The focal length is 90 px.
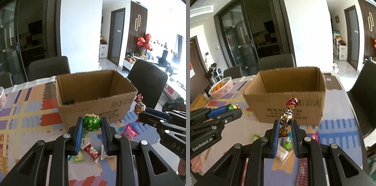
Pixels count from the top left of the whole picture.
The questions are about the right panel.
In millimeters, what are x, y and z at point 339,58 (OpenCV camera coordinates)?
(2187, -1395, 2732)

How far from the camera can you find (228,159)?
4.4 centimetres

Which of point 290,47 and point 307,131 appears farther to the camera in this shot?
point 290,47

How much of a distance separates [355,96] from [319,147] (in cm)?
78.4

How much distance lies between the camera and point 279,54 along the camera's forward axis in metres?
3.216

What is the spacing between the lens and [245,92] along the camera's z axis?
0.851ft

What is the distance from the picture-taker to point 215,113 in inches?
4.89

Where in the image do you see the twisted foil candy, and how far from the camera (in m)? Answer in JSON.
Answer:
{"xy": [287, 116], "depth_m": 0.118}

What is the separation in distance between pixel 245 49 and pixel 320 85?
179.8 cm

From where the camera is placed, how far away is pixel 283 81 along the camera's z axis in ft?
1.169

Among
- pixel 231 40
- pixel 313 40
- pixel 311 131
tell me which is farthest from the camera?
pixel 231 40

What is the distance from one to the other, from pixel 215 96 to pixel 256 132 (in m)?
0.538

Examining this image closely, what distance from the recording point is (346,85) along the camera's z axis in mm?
1531

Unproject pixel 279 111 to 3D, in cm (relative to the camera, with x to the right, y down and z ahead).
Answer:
(-1.0, 5.4, 25.4)

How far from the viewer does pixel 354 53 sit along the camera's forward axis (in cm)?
221.9

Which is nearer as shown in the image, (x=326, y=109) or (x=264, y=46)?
(x=326, y=109)

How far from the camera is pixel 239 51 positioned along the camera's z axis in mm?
1586

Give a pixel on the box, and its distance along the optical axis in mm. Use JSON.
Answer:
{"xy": [274, 101], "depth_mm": 228}

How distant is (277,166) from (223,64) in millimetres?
2304
